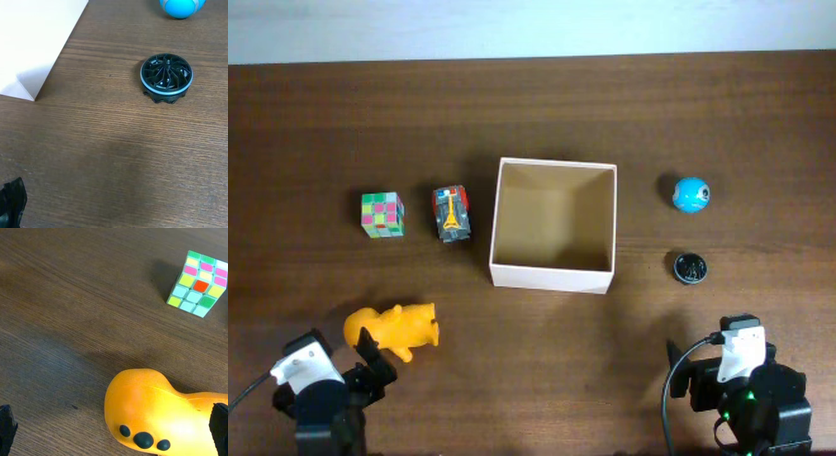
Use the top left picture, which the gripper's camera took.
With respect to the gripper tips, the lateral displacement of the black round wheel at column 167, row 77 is 4.2 cm right.
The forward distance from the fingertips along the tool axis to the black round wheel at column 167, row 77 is 12.9 cm.
